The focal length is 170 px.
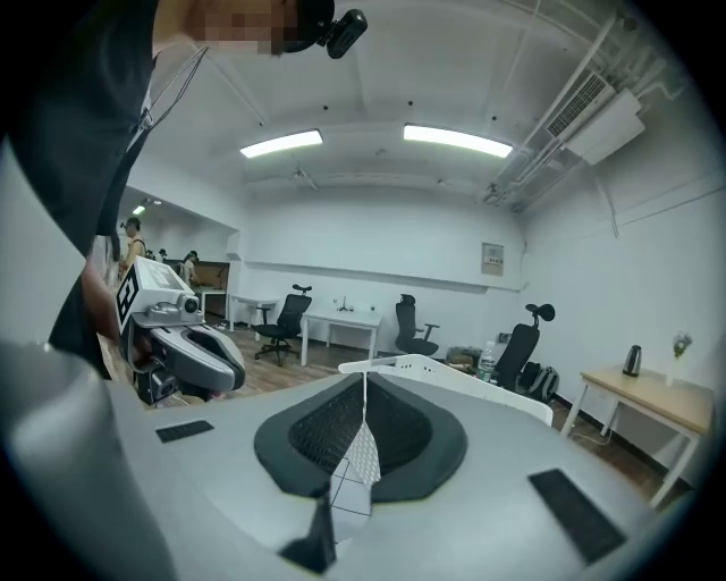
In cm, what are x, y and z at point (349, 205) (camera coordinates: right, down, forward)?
(-26.4, -159.3, 298.9)

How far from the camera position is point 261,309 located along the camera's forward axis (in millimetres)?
2336

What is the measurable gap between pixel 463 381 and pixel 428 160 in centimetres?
308.5

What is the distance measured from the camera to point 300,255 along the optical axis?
123.91 inches

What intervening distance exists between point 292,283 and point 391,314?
2.020 m

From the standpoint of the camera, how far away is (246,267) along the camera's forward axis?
345.1 cm

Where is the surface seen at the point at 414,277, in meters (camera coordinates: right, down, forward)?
(0.863, -0.238, 2.855)

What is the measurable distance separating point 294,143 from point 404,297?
8.619 feet

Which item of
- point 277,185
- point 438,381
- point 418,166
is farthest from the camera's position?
point 277,185

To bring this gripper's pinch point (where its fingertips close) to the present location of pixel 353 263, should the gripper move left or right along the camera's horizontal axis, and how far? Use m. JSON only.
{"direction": "left", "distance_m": 0.183}

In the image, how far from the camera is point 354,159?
8.060 ft

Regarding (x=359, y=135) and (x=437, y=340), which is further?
(x=437, y=340)

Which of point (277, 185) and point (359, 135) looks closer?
point (359, 135)

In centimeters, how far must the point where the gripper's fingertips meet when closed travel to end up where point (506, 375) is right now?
168.3

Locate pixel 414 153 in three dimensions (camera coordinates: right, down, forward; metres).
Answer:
(0.775, -2.117, 2.160)

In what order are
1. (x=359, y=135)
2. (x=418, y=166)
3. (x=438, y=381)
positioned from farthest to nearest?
(x=418, y=166) → (x=359, y=135) → (x=438, y=381)

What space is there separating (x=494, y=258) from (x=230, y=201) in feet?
17.075

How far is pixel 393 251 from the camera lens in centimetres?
287.9

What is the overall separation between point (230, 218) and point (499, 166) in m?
4.990

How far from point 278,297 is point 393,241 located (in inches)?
98.48

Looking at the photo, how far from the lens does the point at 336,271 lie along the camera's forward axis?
3105 mm

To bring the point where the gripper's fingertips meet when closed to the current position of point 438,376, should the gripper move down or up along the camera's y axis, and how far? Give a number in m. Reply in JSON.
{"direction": "down", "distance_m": 0.165}

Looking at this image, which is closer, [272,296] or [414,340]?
[414,340]

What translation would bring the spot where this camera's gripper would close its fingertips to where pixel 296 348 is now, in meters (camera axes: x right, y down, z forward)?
(-1.134, 0.922, 2.600)

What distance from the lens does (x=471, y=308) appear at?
105.52 inches

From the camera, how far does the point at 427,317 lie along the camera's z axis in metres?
2.824

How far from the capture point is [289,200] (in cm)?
318.9
